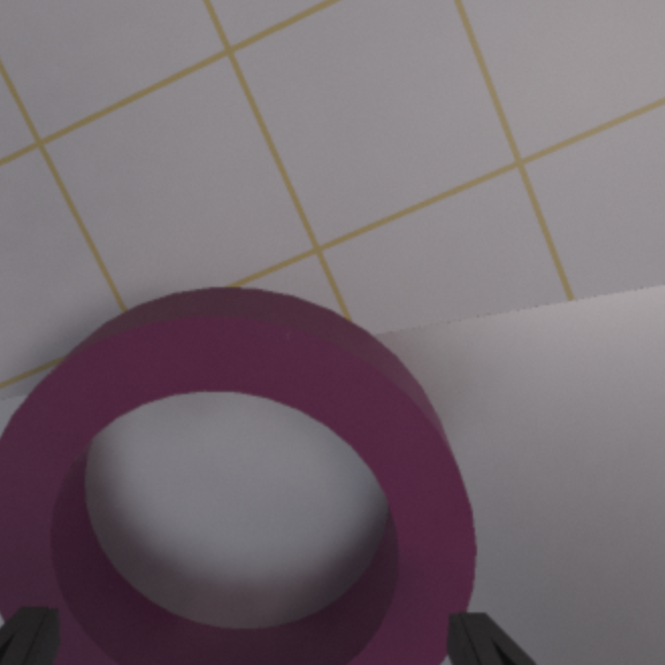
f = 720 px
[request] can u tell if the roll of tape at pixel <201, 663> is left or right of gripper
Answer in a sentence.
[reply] To reach the roll of tape at pixel <201, 663>, the hand has to go left.
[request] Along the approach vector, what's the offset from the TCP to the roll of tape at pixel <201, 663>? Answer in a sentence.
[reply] Projected onto the approach axis, the distance from the fingertips to the roll of tape at pixel <201, 663> comes to 1.4 in.
